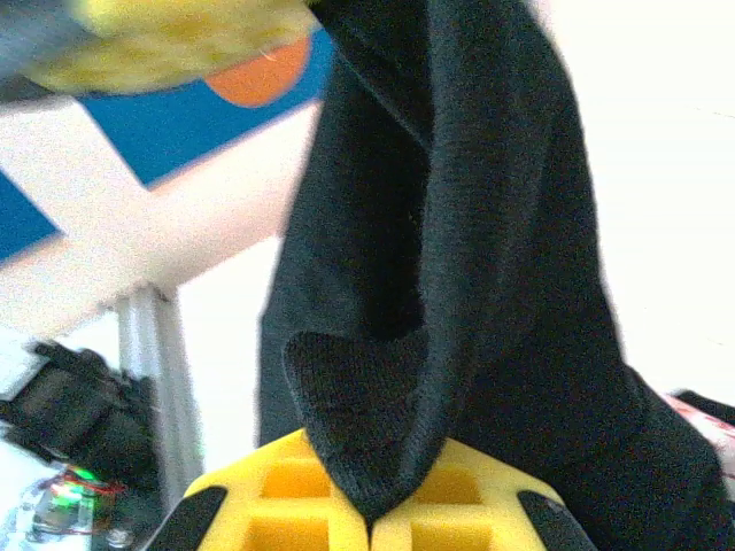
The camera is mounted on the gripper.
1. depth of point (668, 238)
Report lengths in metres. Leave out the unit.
0.433
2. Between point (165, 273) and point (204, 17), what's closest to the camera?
point (204, 17)
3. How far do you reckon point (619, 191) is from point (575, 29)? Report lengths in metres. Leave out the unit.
0.323
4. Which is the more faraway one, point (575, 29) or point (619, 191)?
point (575, 29)
